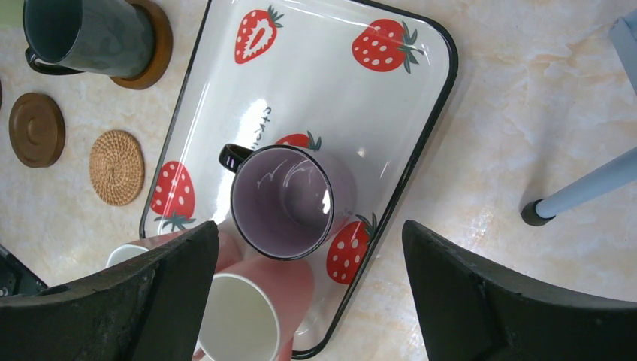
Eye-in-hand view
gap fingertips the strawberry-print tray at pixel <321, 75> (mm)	213
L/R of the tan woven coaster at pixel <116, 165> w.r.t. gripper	left
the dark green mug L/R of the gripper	left
